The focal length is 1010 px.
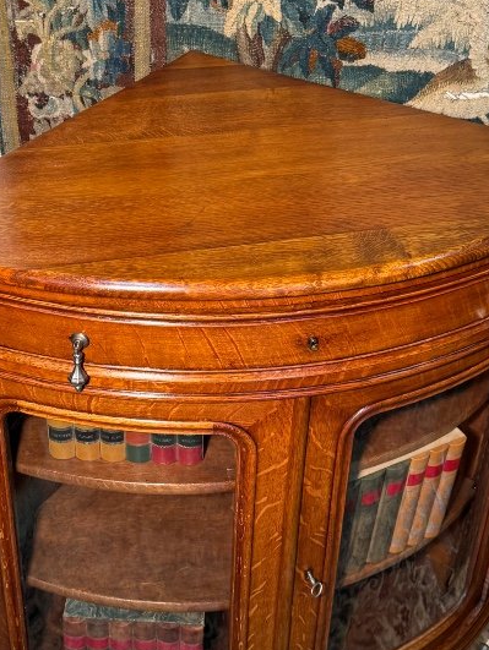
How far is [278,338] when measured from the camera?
115 cm

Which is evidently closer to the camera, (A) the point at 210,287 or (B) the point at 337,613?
(A) the point at 210,287

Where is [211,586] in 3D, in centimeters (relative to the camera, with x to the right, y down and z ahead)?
(-5, 35, 138)

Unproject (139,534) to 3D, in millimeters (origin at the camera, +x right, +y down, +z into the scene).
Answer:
(-148, 292, 1417)

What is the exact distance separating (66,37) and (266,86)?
339 mm

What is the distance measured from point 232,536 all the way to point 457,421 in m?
0.36

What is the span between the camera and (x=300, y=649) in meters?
1.44

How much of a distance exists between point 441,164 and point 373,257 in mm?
303

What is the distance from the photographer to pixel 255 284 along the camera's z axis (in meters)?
1.08

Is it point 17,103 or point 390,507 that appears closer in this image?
point 390,507

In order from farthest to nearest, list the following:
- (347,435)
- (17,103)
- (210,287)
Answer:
(17,103)
(347,435)
(210,287)

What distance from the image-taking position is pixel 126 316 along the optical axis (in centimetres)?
111

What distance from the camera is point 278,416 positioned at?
3.96ft

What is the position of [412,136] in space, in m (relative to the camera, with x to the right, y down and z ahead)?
(0.24, -0.27, 1.45)

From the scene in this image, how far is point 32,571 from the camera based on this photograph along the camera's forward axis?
4.58 ft

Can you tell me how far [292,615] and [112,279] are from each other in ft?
1.93

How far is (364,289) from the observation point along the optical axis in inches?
44.5

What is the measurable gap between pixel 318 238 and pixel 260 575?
47cm

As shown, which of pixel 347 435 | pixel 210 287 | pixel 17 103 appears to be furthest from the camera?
pixel 17 103

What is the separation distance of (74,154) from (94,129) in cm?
9

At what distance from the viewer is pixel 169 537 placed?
55.5 inches

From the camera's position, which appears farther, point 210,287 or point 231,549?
point 231,549

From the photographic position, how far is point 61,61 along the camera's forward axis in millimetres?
1650
